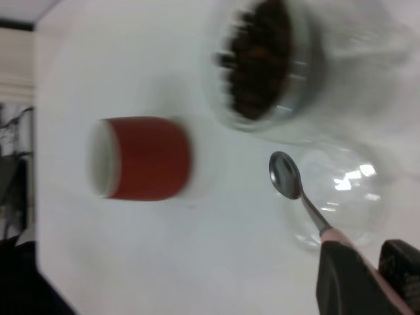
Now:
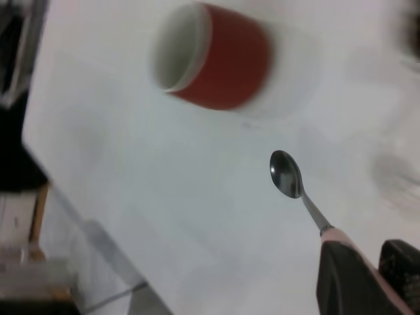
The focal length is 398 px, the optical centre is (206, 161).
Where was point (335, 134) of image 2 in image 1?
[250, 193]
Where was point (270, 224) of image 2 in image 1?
[226, 294]
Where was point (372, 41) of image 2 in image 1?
hidden
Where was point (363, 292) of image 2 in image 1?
on the gripper
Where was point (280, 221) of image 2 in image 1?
[233, 289]
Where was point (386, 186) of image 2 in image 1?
[298, 230]
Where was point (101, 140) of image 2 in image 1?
[90, 251]
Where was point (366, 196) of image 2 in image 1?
[287, 244]
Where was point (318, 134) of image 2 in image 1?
[239, 197]
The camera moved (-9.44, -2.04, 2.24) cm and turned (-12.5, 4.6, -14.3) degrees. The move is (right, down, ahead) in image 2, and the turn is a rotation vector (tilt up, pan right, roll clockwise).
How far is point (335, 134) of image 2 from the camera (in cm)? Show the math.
Match in image 1: (250, 193)
Lens distortion: small
Without the rotation = (250, 193) rotated by (12.5, -4.6, 14.3) degrees = (220, 113)
Parallax in x = 220 − 335 = -115 px
Pixels from centre = 220 − 206 = 14 px
Depth = (focal length × move right − pixels from centre × move ahead) / parallax = (398 × (-9.44) − 14 × 2.24) / (-115) = (-3757.12 − 31.36) / (-115) = -3788.48 / (-115) = 32.9 cm
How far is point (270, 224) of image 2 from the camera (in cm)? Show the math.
Match in image 1: (226, 294)
Lens distortion: small
Without the rotation = (226, 294) rotated by (12.5, -4.6, 14.3) degrees = (173, 201)
Parallax in x = 173 − 270 = -97 px
Pixels from centre = 173 − 206 = -33 px
Depth = (focal length × move right − pixels from centre × move ahead) / parallax = (398 × (-9.44) − (-33) × 2.24) / (-97) = (-3757.12 − (-73.92)) / (-97) = -3683.2 / (-97) = 38.0 cm
